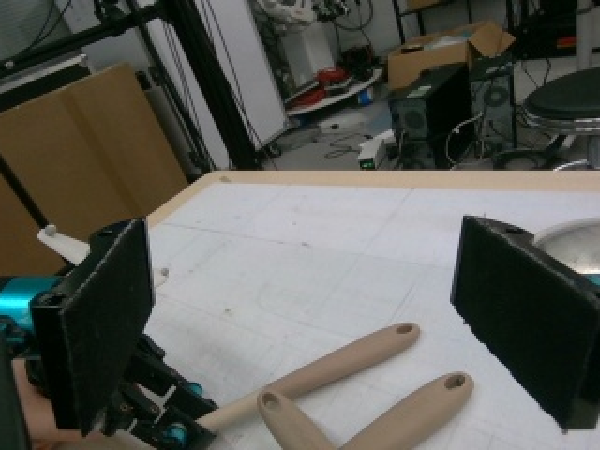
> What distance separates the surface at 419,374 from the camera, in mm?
289
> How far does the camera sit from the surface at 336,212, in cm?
51.2
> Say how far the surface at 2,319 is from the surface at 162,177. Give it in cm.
218.6
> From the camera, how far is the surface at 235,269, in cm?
47.9
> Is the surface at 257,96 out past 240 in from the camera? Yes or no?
no
